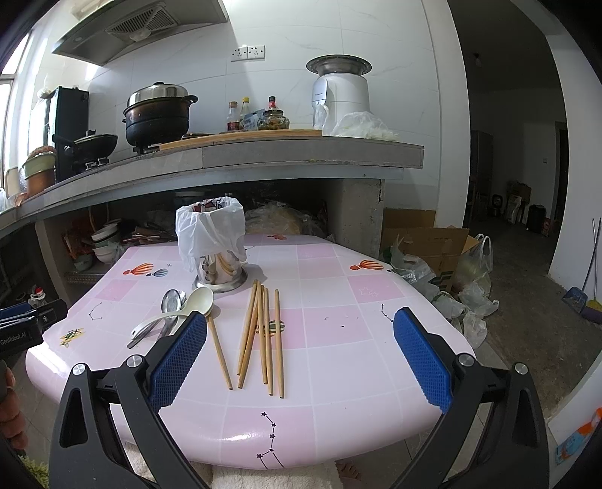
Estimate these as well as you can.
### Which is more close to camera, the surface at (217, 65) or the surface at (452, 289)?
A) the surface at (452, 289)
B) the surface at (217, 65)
B

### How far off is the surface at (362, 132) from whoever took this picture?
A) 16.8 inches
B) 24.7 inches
B

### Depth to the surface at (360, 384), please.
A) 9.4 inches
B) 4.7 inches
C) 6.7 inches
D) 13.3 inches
A

